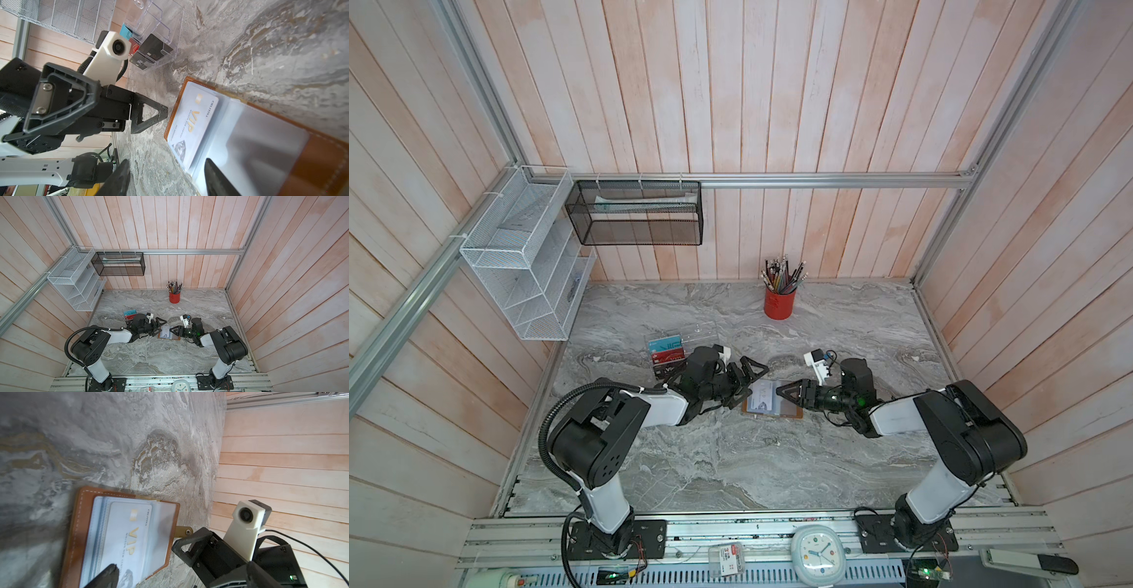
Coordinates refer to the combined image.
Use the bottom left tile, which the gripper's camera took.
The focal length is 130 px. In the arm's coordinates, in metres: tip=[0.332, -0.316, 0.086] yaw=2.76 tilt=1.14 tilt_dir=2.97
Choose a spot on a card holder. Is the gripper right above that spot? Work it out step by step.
Card holder: at (71, 528)
Where the gripper would land: (116, 546)
Offset right in the picture ≈ -0.027 m
Offset up in the picture ≈ 0.029 m
Picture right, in the arm's axes = (cos(yaw), sin(yaw)) = (cos(2.76), sin(2.76)) = (-0.928, 0.372)
Picture up, in the arm's axes = (-sin(yaw), cos(yaw)) = (-0.372, -0.928)
Move = offset right × picture right + offset up × picture up = -0.027 × (-0.928, 0.372) + 0.029 × (-0.372, -0.928) = (0.014, -0.037) m
Target = tip + move = (0.332, -0.316) + (0.014, -0.037) = (0.346, -0.353) m
Length of the move = √(0.014² + (-0.037)²) = 0.040 m
Lined up (within 0.02 m)? 0.040 ≥ 0.02, so no
